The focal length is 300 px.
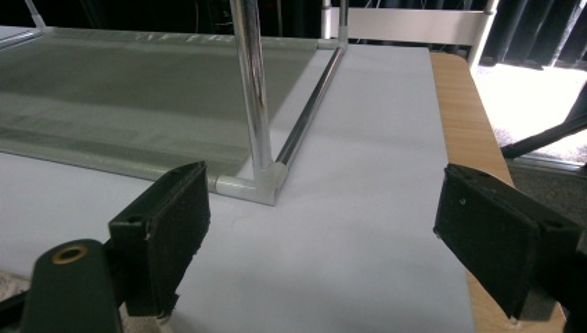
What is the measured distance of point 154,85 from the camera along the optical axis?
0.303m

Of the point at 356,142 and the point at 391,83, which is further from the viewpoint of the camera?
the point at 391,83

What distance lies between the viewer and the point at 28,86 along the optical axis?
0.311 m

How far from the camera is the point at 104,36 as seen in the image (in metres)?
0.442

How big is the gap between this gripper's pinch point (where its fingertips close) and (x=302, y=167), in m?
0.088

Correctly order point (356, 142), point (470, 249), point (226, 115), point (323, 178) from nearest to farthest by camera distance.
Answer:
1. point (470, 249)
2. point (323, 178)
3. point (356, 142)
4. point (226, 115)

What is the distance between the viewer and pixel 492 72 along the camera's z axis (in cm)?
166.3

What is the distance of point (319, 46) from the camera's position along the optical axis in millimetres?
373

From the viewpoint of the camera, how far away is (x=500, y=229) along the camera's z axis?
0.073 metres

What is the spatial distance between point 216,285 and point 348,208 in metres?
0.080

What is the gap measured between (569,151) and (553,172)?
0.176 metres

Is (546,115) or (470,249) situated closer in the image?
(470,249)

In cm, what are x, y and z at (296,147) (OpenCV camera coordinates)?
(0.3, -1.3, 20.7)

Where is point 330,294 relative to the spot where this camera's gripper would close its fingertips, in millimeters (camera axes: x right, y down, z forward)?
(8, 48, 19)

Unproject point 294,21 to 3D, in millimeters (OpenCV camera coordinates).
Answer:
(9, -647, 1331)

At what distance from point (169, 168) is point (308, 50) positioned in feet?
0.799

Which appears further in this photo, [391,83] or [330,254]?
[391,83]

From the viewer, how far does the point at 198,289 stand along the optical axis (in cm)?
13.5

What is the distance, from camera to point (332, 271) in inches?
5.51

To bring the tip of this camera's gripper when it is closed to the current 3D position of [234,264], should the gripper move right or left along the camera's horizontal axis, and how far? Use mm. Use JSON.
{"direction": "left", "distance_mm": 37}

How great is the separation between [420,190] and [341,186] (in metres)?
0.047

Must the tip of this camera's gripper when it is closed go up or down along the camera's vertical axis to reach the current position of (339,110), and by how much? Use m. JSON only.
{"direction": "up", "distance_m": 0.057}

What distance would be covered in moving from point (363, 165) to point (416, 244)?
0.065 metres

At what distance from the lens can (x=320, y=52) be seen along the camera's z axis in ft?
1.190

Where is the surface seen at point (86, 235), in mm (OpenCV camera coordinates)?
(-110, 36, 160)

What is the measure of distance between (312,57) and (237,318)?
11.61 inches

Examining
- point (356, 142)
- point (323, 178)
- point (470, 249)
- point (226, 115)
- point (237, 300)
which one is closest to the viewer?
point (470, 249)
